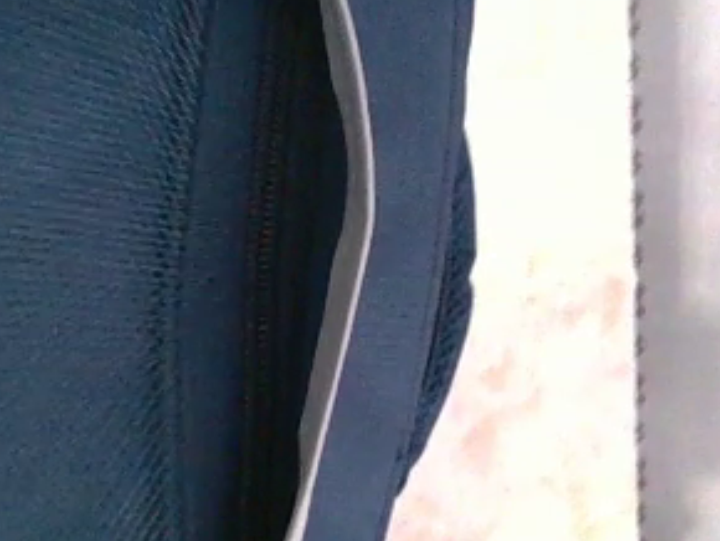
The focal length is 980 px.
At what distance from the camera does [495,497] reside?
0.472 meters

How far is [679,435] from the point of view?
0.664m

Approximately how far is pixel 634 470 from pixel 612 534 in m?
0.042

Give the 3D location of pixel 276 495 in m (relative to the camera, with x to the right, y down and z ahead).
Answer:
(-0.014, 0.039, 0.168)

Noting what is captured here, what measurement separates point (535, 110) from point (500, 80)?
1.35 inches

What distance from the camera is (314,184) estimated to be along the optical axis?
0.564 feet

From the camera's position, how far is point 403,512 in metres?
0.413

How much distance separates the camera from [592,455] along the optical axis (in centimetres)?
55.0

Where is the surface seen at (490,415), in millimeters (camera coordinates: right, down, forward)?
(59, 67, 462)

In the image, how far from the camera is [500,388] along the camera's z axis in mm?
468

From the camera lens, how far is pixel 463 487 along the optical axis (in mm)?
448

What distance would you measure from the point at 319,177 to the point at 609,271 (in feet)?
1.325

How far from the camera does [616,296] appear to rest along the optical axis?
0.561 m

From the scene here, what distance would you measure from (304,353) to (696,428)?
541 mm

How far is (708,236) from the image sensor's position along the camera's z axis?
2.056ft

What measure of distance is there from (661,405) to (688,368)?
3.3 cm

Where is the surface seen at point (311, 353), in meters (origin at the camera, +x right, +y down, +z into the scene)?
(-0.009, 0.015, 0.171)

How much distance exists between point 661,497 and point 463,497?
28.2 centimetres
